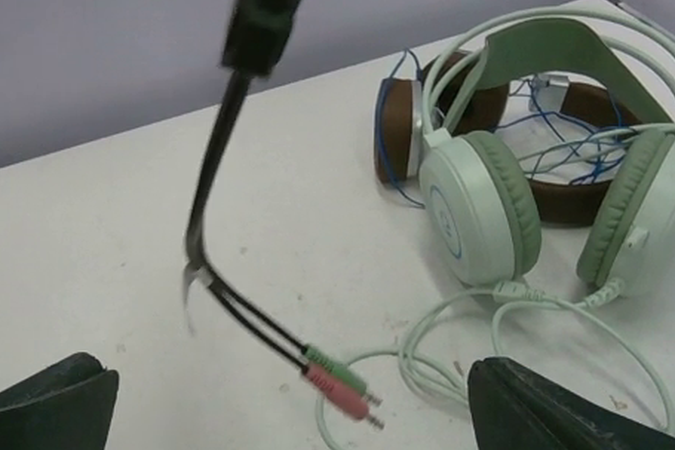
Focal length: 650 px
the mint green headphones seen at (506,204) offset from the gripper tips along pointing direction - 19.7 cm
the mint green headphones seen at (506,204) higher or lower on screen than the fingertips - Higher
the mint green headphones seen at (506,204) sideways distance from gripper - Right by 12.2 cm
